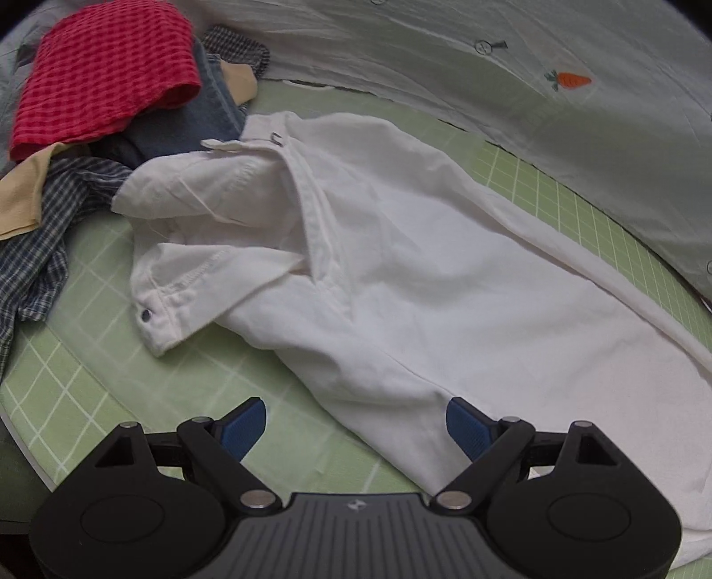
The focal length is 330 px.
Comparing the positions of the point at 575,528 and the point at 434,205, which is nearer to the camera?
the point at 575,528

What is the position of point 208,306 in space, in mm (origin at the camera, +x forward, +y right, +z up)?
(197, -92, 11)

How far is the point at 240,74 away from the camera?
383mm

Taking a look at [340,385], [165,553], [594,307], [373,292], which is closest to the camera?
[165,553]

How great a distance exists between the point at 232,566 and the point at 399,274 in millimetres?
247

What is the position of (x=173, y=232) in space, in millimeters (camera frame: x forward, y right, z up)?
(235, -148, 75)

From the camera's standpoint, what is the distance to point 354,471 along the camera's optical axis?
0.19 metres

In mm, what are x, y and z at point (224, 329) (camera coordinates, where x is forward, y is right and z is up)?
(228, -94, -4)

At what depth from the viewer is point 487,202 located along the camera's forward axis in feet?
1.01

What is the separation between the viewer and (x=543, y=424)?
225 millimetres

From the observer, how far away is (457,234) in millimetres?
315

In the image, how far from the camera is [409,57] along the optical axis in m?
0.41

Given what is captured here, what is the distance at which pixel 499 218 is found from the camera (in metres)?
0.32

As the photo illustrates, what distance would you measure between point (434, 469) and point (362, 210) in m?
0.20

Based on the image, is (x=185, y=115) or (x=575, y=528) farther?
(x=185, y=115)

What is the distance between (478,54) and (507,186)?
0.23 metres

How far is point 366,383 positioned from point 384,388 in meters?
0.01

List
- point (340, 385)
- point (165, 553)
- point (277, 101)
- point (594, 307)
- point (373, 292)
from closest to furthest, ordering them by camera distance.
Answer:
point (165, 553)
point (340, 385)
point (373, 292)
point (594, 307)
point (277, 101)

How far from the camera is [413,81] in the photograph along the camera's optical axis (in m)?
0.44

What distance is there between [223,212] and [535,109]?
0.49 meters

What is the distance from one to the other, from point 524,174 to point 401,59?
0.911ft

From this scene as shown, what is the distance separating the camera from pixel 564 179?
43.9 cm

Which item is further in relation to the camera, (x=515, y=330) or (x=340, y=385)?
(x=515, y=330)
